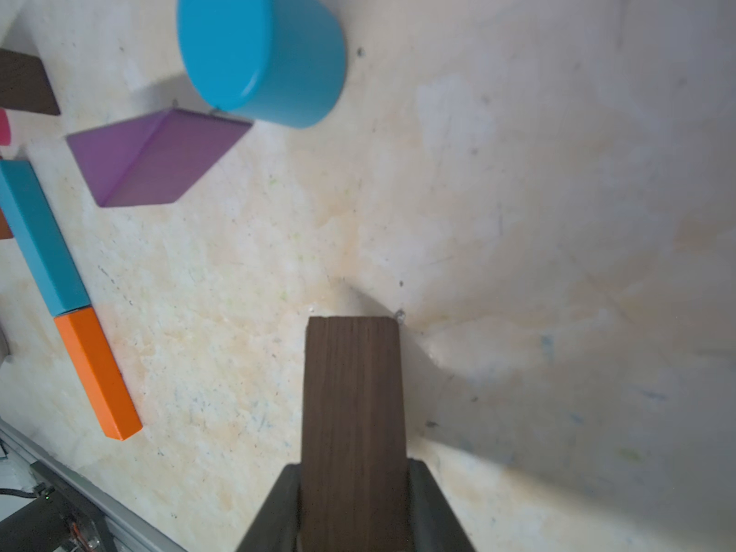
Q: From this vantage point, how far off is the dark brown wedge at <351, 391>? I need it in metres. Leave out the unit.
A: 0.085
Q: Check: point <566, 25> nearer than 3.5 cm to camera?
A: No
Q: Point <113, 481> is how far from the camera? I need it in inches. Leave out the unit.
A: 11.1
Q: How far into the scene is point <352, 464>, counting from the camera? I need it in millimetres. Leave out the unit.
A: 78
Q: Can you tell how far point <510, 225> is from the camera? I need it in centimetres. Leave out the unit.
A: 7.7
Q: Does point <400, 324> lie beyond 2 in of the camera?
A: Yes
